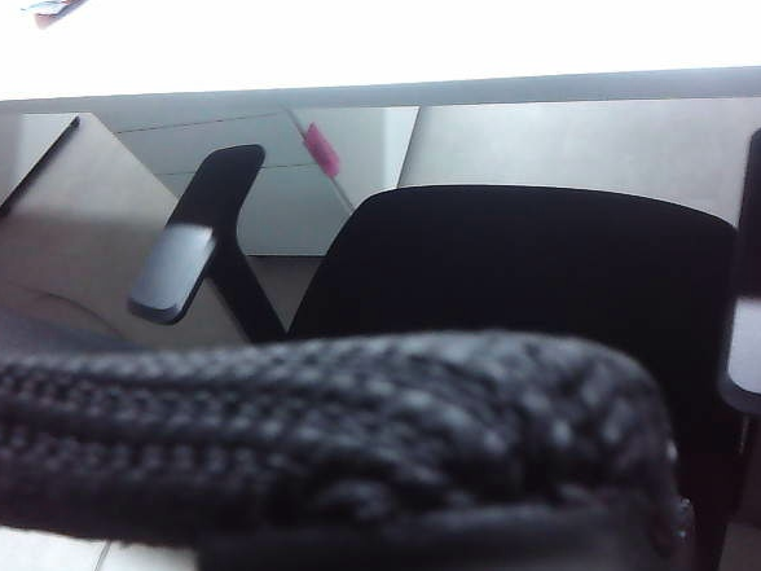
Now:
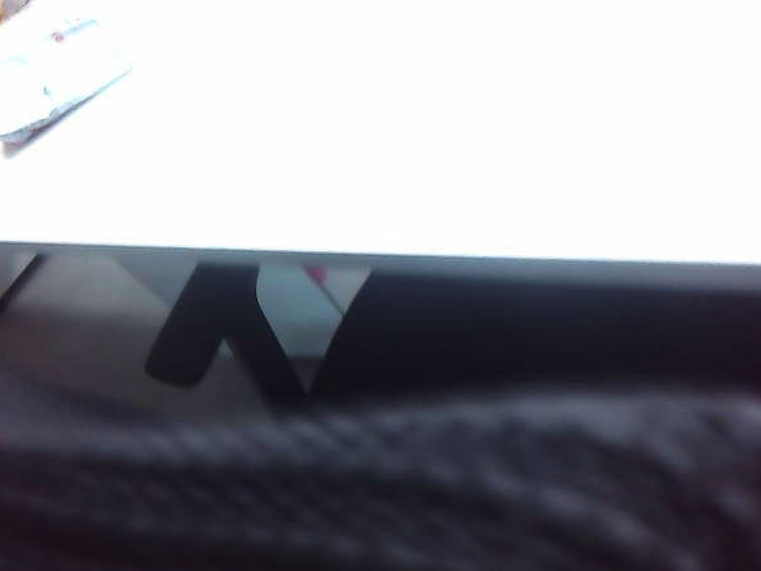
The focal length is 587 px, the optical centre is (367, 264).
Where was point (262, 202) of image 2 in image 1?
[305, 54]
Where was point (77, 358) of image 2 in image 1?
[85, 258]
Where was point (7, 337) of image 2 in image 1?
[13, 238]
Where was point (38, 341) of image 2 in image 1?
[44, 242]
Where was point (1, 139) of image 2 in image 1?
[33, 9]
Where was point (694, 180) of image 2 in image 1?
[698, 18]
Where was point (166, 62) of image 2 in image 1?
out of view
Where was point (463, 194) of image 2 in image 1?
[495, 38]
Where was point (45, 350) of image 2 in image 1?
[53, 251]
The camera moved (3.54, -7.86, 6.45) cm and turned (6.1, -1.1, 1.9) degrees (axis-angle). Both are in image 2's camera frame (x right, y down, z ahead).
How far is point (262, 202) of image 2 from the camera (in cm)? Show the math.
Same point in image 1: (305, 54)
Lens distortion: small
Without the rotation = (305, 54) rotated by (-6.1, 1.1, -1.9) degrees = (312, 124)
Shift in y = 124 − 202 = -78 px
Pixels from centre = 124 − 264 = -140 px
Depth = (focal length × move down − pixels from centre × move ahead) ÷ shift = (587 × (-7.86) − (-140) × 6.45) ÷ (-78) = (-4613.82 − (-903)) ÷ (-78) = -3710.82 ÷ (-78) = 47.6 cm
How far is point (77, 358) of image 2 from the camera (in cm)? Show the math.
Same point in image 1: (85, 258)
Lens distortion: small
Without the rotation = (85, 258) rotated by (-6.1, 1.1, -1.9) degrees = (98, 330)
Shift in y = 330 − 358 = -28 px
Pixels from centre = 330 − 264 = 66 px
Depth = (focal length × move down − pixels from centre × move ahead) ÷ shift = (587 × (-7.86) − 66 × 6.45) ÷ (-28) = (-4613.82 − 425.7) ÷ (-28) = -5039.52 ÷ (-28) = 180.0 cm
